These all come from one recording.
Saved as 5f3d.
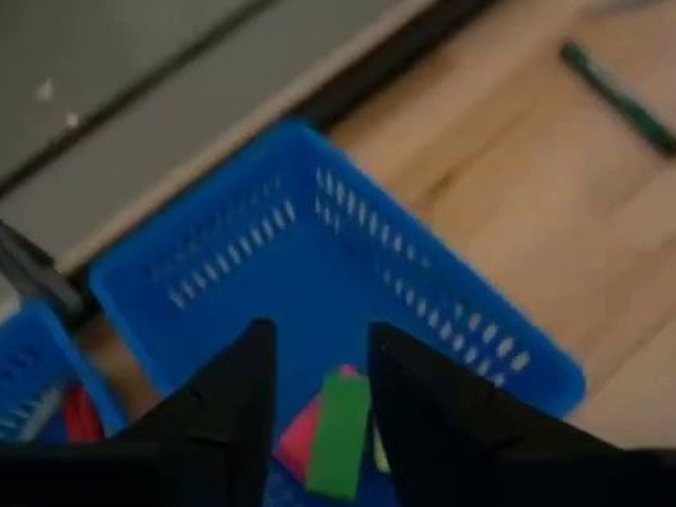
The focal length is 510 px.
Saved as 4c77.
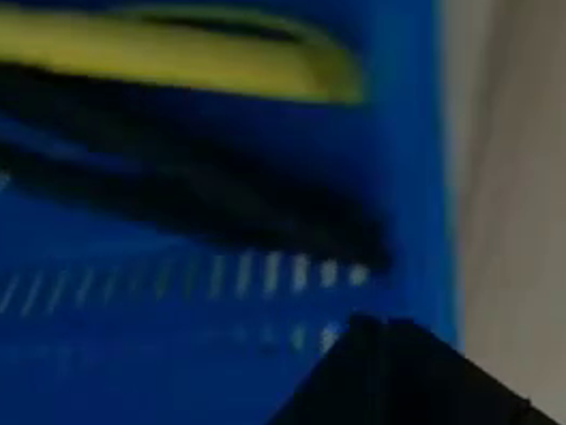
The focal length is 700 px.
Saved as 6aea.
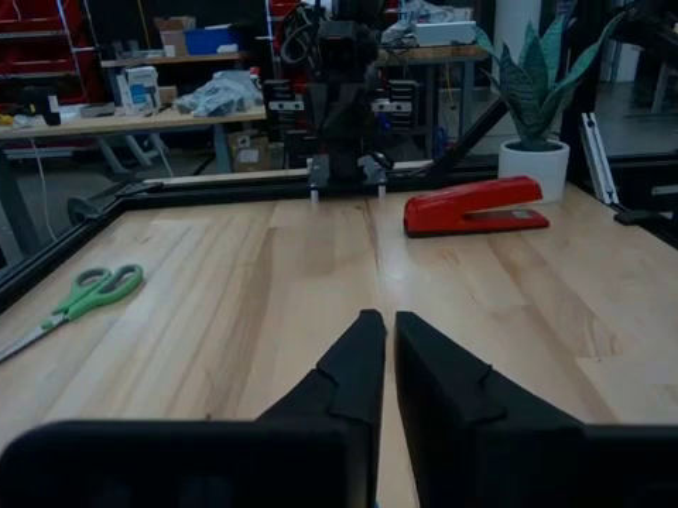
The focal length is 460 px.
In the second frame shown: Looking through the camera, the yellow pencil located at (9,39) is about 5.3 in away.
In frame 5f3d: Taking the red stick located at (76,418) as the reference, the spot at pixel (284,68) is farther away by 48.2 in.
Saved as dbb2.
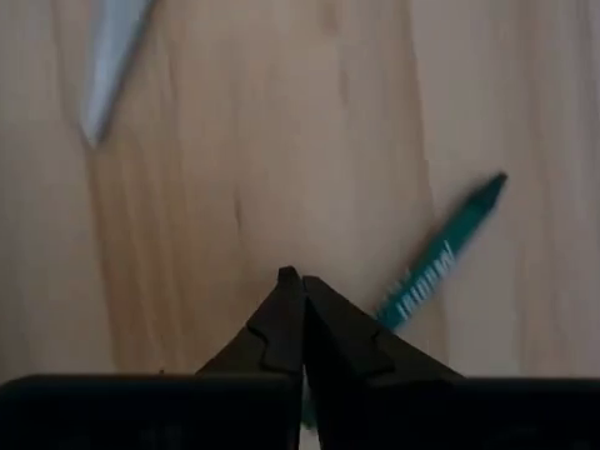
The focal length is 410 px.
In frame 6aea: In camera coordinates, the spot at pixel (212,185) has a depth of 31.2 in.
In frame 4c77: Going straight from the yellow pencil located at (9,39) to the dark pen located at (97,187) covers 1.5 in.
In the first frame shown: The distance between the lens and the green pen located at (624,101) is 11.0 in.
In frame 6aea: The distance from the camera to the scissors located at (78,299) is 18.5 in.
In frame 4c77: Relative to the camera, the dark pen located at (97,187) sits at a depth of 6.2 in.
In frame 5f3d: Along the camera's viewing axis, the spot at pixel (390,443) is 3.5 in out.
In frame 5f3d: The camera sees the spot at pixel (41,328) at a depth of 7.7 in.
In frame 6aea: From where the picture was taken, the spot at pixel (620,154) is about 30.1 in away.
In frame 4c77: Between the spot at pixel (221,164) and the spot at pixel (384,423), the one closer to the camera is the spot at pixel (384,423).
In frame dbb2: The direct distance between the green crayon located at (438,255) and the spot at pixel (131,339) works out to 3.2 in.
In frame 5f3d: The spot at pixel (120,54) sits 59.7 in from the camera.
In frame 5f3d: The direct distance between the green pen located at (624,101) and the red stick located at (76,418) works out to 12.3 in.
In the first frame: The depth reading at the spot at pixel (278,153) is 8.7 in.
